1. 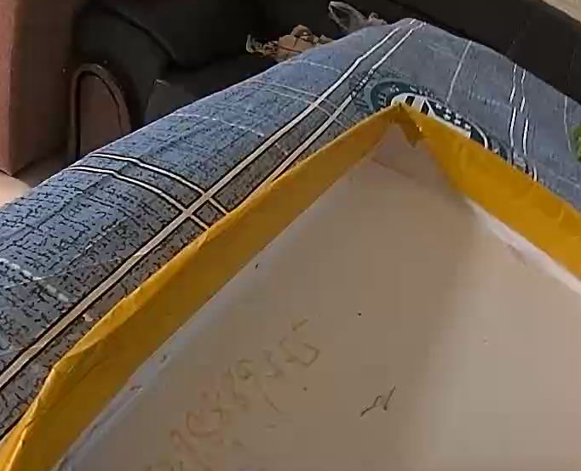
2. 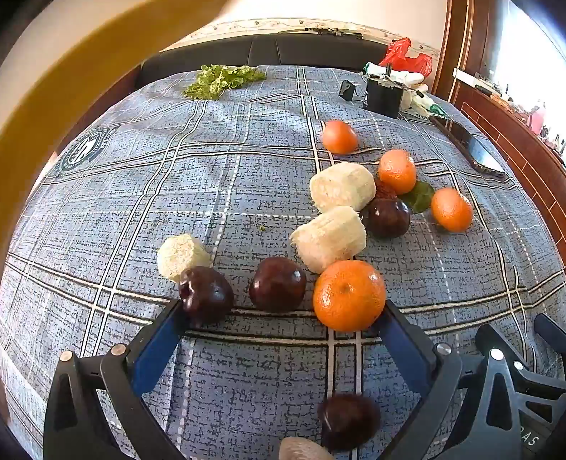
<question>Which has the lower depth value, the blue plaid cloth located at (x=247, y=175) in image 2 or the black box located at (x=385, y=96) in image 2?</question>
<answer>The blue plaid cloth</answer>
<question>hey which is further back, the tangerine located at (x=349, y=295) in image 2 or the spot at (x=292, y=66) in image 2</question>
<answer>The spot at (x=292, y=66) in image 2</answer>
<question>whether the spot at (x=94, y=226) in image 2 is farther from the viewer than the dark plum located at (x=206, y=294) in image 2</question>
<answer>Yes</answer>
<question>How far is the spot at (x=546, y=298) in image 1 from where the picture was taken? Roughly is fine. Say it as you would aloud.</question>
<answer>Eleven inches</answer>
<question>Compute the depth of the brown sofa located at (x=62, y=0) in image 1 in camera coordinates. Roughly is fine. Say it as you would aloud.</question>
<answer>Forty-three inches</answer>
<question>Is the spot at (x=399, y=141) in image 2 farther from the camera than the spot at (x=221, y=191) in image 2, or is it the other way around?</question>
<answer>The spot at (x=399, y=141) in image 2</answer>
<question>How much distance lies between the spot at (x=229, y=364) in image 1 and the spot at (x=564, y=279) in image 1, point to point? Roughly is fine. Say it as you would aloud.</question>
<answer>Nine inches</answer>
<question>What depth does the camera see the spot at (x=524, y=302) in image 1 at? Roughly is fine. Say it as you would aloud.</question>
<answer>Ten inches</answer>
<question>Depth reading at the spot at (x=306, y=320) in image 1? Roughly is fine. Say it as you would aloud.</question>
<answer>Eight inches</answer>
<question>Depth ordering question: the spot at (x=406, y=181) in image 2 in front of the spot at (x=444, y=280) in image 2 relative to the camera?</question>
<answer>No</answer>
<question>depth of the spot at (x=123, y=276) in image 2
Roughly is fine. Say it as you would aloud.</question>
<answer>Five inches</answer>
